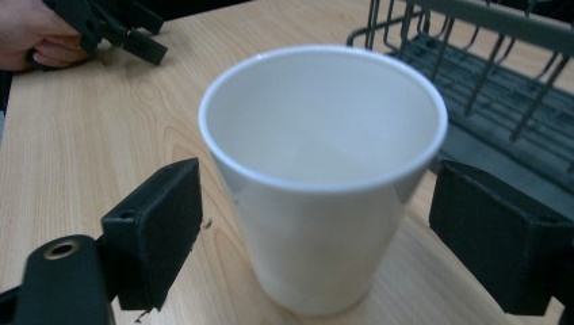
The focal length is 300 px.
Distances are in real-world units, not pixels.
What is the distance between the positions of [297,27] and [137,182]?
0.291 meters

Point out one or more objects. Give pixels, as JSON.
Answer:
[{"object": "rack", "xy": [488, 88]}, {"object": "cup", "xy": [325, 183]}]

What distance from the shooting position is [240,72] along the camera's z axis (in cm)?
11.3

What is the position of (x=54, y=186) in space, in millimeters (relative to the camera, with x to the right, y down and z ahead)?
(-166, 17, 210)

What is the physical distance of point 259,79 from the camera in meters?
0.119

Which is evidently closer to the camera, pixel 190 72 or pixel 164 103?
pixel 164 103

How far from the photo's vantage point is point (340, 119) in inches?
5.22

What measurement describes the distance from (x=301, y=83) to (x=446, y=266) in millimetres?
122

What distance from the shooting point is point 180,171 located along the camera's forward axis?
3.24 inches

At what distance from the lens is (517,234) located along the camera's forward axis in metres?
0.064

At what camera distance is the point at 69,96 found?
11.59 inches

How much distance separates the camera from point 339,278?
0.362 feet

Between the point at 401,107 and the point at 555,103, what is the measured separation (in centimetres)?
16.0

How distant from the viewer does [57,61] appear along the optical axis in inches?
12.79

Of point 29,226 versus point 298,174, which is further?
point 29,226

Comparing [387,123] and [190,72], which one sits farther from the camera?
[190,72]

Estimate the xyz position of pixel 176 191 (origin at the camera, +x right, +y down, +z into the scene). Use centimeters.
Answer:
(-2.9, 0.8, 7.7)

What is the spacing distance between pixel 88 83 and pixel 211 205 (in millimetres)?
233
